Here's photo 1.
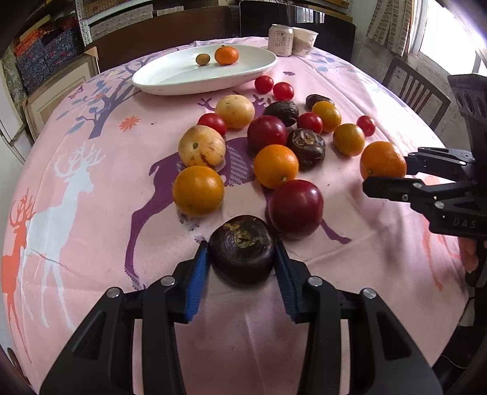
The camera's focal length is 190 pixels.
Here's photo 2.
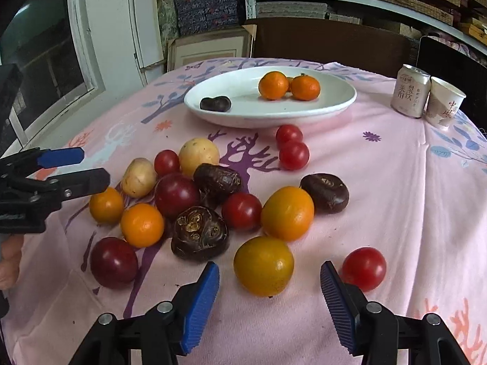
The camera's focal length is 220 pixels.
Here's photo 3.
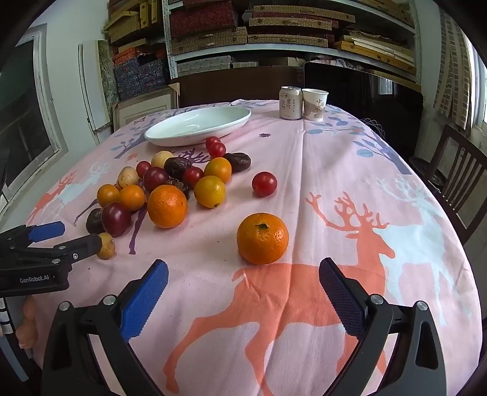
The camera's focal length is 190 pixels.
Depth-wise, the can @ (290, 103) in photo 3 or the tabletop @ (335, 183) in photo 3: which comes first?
The tabletop.

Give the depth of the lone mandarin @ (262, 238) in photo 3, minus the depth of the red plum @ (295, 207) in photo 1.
29mm.

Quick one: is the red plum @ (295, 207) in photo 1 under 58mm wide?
Yes.

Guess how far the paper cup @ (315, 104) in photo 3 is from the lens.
Around 406mm.

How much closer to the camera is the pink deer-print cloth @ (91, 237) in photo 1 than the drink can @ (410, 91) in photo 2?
139mm.

